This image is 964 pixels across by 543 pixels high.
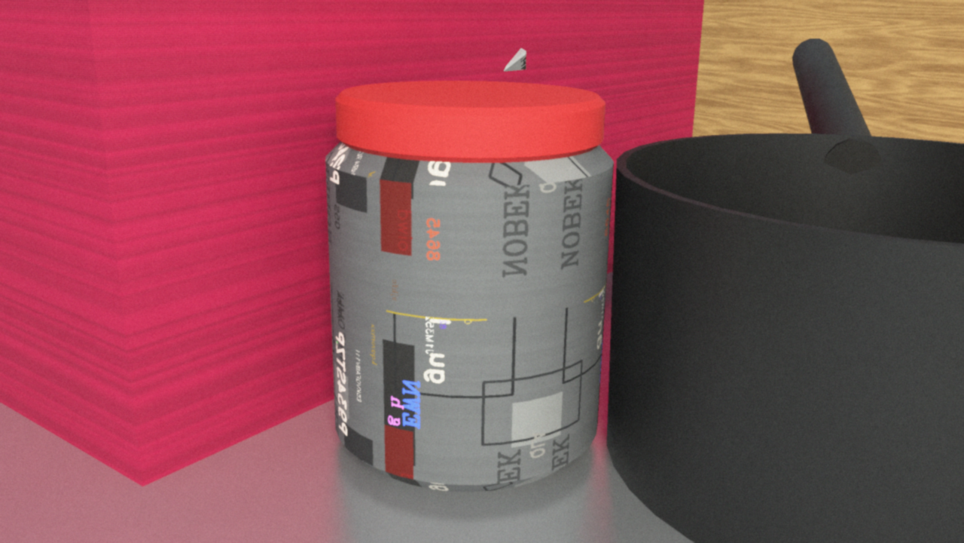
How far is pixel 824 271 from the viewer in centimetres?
20.0

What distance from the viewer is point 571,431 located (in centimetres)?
27.0

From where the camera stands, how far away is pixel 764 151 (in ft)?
1.12

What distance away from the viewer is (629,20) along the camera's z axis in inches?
17.61

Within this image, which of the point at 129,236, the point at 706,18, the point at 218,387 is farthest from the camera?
the point at 706,18

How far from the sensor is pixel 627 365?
263 millimetres

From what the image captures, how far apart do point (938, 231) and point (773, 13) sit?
618mm

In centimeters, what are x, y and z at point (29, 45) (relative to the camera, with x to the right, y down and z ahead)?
(-12.8, -6.4, 24.8)

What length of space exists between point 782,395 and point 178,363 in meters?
0.18

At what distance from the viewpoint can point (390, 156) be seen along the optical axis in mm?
242

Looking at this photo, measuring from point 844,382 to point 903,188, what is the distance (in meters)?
0.17

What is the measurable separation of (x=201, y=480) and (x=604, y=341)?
0.610 feet

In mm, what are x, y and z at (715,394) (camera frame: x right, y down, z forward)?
(61, 32, 228)

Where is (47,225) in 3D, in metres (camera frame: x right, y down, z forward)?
(-0.132, -0.014, 0.266)

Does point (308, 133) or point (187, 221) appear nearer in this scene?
point (187, 221)

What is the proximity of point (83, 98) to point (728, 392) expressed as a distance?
0.19 metres

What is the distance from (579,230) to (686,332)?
42 mm

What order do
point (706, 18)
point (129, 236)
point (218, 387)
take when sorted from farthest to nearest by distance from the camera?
1. point (706, 18)
2. point (218, 387)
3. point (129, 236)

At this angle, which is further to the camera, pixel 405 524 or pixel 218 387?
pixel 218 387

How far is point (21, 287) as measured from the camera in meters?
0.29

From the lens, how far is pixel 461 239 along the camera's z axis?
23.7 cm

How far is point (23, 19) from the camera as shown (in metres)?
0.25

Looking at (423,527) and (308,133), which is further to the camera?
(308,133)
